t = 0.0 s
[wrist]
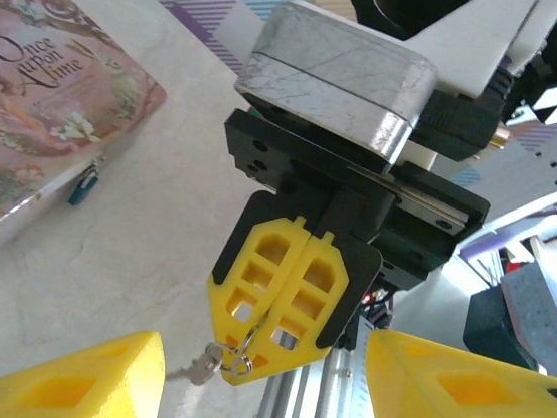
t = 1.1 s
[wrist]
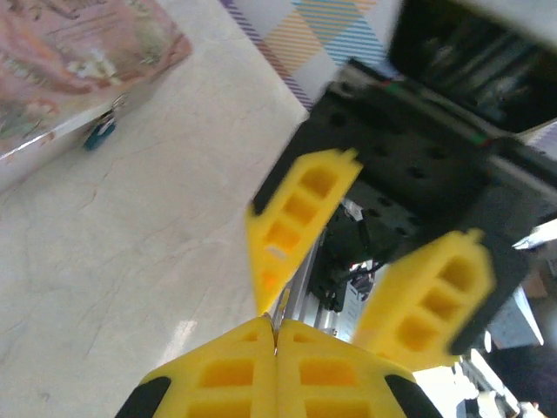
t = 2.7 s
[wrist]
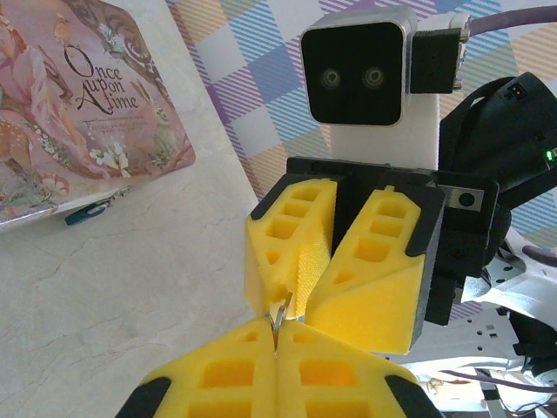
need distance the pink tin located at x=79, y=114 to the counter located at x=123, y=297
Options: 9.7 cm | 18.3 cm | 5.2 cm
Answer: 18.3 cm
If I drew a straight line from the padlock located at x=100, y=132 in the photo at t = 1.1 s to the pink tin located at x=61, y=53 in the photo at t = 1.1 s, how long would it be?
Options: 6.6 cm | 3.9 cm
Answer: 6.6 cm
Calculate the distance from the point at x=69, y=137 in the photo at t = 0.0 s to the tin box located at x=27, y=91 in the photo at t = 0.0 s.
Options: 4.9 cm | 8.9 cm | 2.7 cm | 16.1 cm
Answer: 4.9 cm
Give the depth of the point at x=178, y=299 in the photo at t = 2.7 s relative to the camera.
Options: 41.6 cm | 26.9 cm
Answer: 41.6 cm
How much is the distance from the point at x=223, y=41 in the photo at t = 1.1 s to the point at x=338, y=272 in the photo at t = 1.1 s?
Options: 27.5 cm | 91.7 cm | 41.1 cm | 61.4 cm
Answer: 41.1 cm
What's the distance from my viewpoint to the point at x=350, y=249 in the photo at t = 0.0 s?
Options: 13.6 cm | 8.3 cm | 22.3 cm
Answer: 13.6 cm
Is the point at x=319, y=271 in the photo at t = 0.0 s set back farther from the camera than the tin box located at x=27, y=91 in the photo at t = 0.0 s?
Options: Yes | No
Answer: No
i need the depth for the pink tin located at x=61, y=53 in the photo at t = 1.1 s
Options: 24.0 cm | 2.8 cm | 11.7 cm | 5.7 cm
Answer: 24.0 cm
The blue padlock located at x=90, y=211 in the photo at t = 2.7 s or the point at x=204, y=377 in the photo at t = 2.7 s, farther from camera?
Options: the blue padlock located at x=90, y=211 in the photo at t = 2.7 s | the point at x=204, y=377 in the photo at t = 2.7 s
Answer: the blue padlock located at x=90, y=211 in the photo at t = 2.7 s
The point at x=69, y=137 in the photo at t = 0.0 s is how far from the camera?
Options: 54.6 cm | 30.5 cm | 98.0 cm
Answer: 30.5 cm
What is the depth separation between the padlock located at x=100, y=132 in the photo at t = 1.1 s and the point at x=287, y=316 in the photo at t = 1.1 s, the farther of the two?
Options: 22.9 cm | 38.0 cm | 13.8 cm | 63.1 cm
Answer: 13.8 cm
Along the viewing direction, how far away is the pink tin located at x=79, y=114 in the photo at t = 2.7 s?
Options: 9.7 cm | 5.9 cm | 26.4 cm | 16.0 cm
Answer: 26.4 cm
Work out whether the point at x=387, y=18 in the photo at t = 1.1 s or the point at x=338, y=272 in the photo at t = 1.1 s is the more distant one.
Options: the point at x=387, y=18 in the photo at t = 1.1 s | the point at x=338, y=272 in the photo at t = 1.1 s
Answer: the point at x=387, y=18 in the photo at t = 1.1 s
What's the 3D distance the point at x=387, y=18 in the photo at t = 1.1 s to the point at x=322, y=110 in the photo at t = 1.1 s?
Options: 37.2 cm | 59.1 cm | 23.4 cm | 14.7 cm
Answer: 59.1 cm
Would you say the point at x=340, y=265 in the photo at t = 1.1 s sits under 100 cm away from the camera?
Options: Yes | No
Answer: Yes
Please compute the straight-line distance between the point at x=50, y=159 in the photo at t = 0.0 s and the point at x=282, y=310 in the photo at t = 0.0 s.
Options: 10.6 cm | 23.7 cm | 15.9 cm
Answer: 23.7 cm
